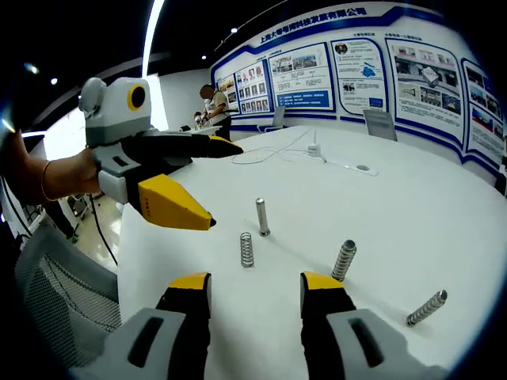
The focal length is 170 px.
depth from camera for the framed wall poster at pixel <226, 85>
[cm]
348.2 centimetres

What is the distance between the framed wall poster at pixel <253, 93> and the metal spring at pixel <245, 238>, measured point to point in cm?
346.3 centimetres

